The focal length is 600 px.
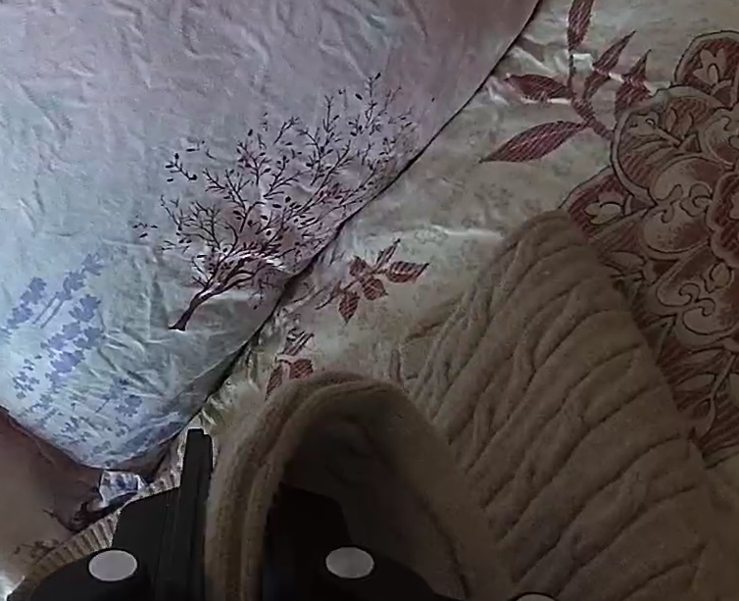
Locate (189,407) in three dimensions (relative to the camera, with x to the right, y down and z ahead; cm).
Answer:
(-9.0, 5.5, 29.4)

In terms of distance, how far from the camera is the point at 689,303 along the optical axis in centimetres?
13.6

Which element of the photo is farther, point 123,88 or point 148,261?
point 148,261

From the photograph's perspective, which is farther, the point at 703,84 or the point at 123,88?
the point at 123,88

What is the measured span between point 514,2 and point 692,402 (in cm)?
17.0

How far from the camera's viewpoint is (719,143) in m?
0.143

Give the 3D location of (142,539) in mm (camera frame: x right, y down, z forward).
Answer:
(-35, 39, 86)

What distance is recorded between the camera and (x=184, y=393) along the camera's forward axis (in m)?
0.286

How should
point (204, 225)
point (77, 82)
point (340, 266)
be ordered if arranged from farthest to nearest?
point (340, 266) → point (204, 225) → point (77, 82)

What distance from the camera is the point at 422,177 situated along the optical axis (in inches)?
9.37

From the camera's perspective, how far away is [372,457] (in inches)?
4.74

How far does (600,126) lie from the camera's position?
0.182m

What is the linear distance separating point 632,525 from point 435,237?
0.138 meters

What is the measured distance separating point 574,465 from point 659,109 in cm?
11.5

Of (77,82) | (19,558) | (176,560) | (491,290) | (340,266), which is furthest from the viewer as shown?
(19,558)

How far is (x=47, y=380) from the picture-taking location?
0.260 m

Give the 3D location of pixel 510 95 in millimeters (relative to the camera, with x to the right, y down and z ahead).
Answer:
(58, -78, 223)

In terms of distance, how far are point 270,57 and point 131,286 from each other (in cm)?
10.8

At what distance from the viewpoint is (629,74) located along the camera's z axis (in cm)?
18.0

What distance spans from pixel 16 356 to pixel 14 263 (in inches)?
2.42

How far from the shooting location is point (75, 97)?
0.573ft

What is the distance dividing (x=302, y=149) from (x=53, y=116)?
0.295ft

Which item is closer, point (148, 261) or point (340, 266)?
point (148, 261)
